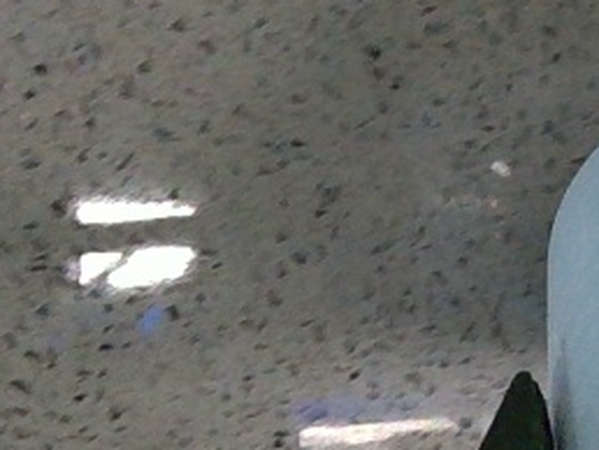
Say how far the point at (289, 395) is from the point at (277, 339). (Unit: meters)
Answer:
0.011 m
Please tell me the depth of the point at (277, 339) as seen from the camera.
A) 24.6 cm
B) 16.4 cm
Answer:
B
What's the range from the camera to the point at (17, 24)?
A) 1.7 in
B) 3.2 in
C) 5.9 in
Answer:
C
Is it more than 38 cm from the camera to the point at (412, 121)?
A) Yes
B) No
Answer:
B
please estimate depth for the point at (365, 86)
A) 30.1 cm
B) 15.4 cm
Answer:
B
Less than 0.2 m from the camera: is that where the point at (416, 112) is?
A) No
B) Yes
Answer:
B
